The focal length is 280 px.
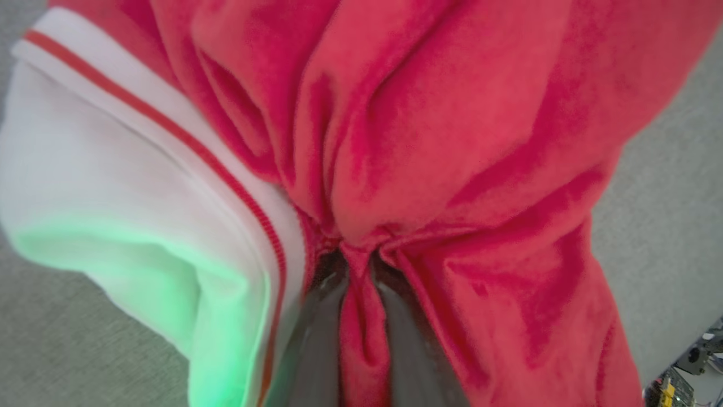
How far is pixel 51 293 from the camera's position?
93 millimetres

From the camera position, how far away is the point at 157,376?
98mm

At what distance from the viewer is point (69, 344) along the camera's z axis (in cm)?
9.5

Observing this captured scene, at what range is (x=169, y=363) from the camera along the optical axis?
98 mm

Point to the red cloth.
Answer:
[452,142]

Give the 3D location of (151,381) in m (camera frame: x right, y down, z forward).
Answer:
(-0.077, 0.069, 0.098)

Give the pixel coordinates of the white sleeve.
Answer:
(113, 187)

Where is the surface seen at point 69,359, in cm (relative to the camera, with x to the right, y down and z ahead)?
(-10.7, 6.1, 9.5)

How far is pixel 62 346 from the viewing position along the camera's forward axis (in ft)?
0.311

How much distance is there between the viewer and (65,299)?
0.306 ft

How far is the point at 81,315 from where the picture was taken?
0.094 m

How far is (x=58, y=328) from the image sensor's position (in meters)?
0.094
